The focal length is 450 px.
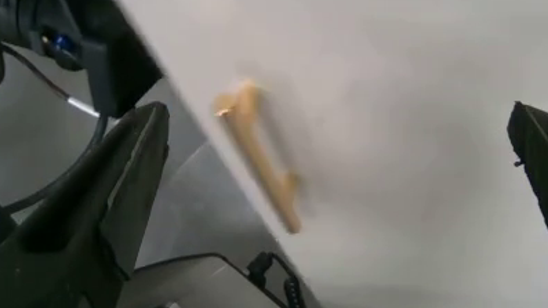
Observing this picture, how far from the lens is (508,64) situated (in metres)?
0.180

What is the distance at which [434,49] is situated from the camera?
0.585 ft

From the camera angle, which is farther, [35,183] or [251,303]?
[35,183]

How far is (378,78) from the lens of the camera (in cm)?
19.6

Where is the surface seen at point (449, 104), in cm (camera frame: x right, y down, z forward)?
(8.3, -2.3, 20.4)

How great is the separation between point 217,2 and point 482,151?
155 mm

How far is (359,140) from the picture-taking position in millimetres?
235

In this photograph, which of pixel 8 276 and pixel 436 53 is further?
pixel 436 53

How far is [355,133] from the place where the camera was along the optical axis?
230 mm

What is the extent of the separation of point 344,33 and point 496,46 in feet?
0.202

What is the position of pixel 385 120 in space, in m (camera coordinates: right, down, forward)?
(0.056, -0.017, 0.219)

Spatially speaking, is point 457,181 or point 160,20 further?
point 457,181

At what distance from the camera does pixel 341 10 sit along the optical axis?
170mm

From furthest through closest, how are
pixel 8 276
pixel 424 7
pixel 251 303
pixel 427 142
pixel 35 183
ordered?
1. pixel 35 183
2. pixel 251 303
3. pixel 427 142
4. pixel 424 7
5. pixel 8 276

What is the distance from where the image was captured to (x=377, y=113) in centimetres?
21.6

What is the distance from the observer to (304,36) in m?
0.183

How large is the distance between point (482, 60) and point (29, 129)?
2.561ft

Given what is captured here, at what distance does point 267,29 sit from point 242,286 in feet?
1.699

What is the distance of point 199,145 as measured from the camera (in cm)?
107.6

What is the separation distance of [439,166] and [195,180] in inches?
33.20

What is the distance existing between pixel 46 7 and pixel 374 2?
0.714ft

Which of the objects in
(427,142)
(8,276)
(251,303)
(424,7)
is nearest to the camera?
(8,276)

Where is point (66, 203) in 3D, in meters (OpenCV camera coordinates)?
(-0.040, 0.010, 0.092)
